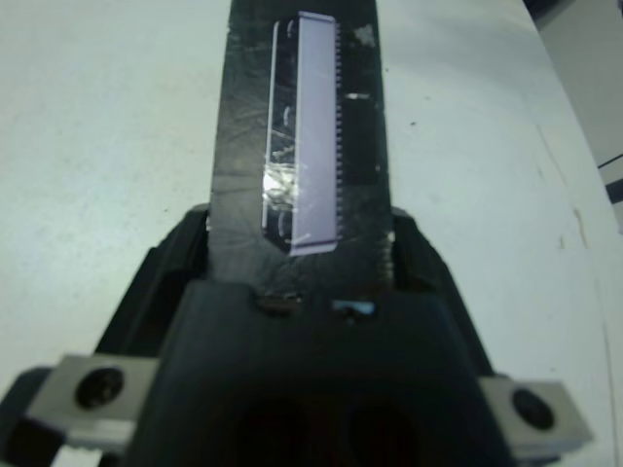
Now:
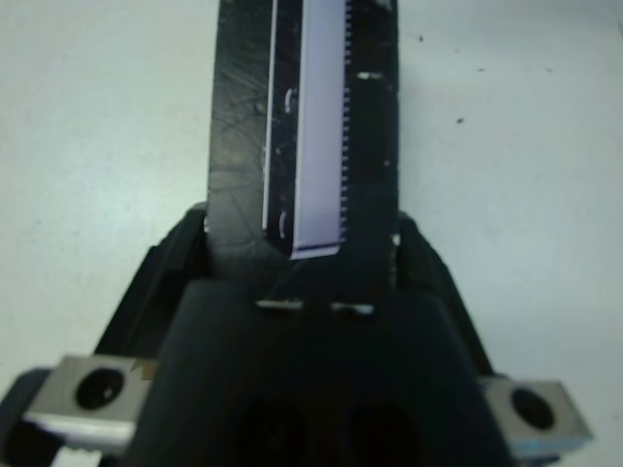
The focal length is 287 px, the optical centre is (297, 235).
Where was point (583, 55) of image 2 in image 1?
[477, 102]
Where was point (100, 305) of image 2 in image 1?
[120, 165]
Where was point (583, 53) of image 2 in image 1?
[477, 101]
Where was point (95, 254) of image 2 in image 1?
[126, 132]
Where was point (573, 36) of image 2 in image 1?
[471, 90]
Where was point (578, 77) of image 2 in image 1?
[473, 112]
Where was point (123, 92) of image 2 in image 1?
[172, 51]
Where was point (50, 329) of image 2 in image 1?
[74, 172]
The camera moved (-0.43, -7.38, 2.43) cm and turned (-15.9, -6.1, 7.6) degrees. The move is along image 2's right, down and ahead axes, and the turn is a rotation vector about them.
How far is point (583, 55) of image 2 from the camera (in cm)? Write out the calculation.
Same point in image 1: (477, 102)
Lens distortion: too large to triangulate
Depth ≈ 12.2 cm
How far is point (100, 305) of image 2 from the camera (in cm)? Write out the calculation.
Same point in image 1: (120, 165)
Lens distortion: small
With the camera's turn undone = (120, 165) rotated by (15.9, 6.1, -7.6) degrees = (132, 104)
Parallax in y = 104 - 305 = -201 px
Pixels from centre = 104 - 235 = -131 px
Depth = (focal length × move down - pixels from centre × move ahead) / parallax = (287 × (-7.38) - (-131) × 2.43) / (-201) = (-2118.06 - (-318.33)) / (-201) = -1799.73 / (-201) = 9.0 cm
